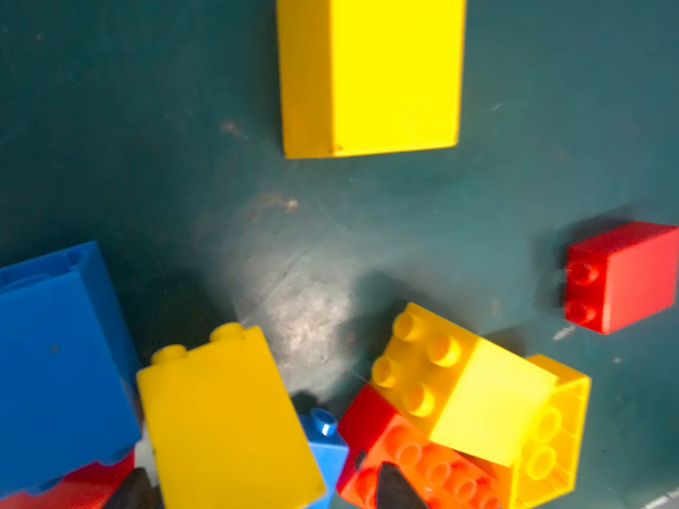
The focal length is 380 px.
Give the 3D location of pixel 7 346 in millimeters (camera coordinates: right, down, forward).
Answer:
(-64, 17, 62)

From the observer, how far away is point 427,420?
0.125 m

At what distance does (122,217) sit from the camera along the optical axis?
9.3 centimetres

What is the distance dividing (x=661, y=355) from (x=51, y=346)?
26.9 centimetres

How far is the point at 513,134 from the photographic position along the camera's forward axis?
5.85 inches

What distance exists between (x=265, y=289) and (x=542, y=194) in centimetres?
11.3

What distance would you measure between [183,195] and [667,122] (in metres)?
0.195

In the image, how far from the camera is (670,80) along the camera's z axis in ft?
0.585

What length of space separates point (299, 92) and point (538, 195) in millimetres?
108

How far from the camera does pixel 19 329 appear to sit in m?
0.063

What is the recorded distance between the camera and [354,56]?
0.084m

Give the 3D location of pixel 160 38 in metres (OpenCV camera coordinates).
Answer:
(-0.045, -0.051, 0.088)

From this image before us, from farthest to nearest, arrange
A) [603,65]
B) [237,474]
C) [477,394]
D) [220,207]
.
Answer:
[603,65], [477,394], [220,207], [237,474]

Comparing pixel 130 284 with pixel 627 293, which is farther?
pixel 627 293

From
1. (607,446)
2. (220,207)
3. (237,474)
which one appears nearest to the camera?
(237,474)

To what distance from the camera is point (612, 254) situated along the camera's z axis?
16.6cm

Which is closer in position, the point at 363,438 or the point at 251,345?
the point at 251,345

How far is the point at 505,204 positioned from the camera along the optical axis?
0.155m

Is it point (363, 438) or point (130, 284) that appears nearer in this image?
point (130, 284)

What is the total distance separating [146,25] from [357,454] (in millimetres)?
136

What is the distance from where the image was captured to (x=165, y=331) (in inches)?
4.15

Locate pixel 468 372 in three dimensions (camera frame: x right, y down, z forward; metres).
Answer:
(0.036, 0.033, 0.123)

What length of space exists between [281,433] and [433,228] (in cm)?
8.5
